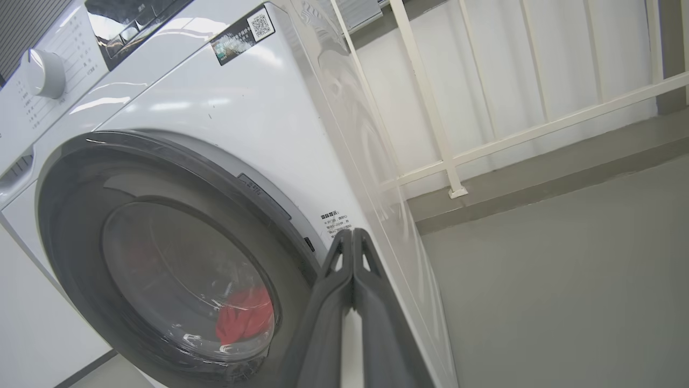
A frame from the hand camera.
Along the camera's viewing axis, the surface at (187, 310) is 52 cm out.
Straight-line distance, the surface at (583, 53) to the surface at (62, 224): 162 cm.
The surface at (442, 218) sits 114 cm from the camera.
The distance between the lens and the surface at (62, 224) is 36 cm.
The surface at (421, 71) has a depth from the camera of 103 cm.
